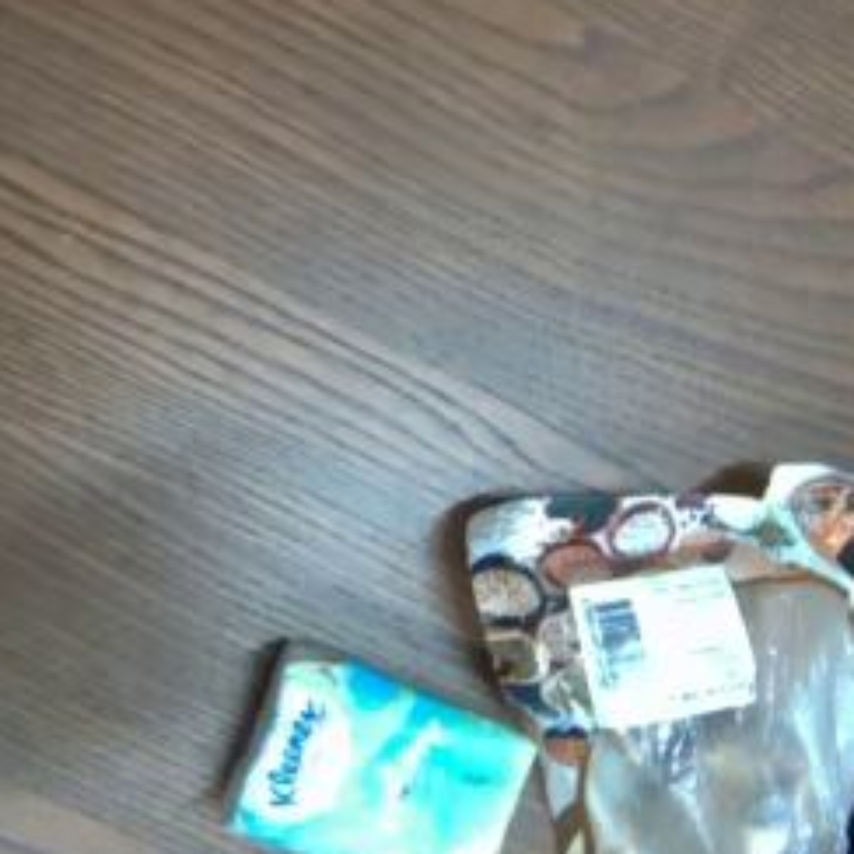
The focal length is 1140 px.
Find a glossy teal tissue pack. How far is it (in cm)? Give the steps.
Location: (379, 775)
Endpoints: (256, 734), (506, 822)
Apparent size = √((506 − 256)² + (822 − 734)²) = 265 px
Physical size ≈ 7.5 cm
Distance from the camera = focal length × physical size / apparent size = 1140 × 7.5 / 265 = 32.3 cm
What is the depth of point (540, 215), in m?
0.359
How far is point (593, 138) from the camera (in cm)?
36.4
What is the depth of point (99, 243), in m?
0.335
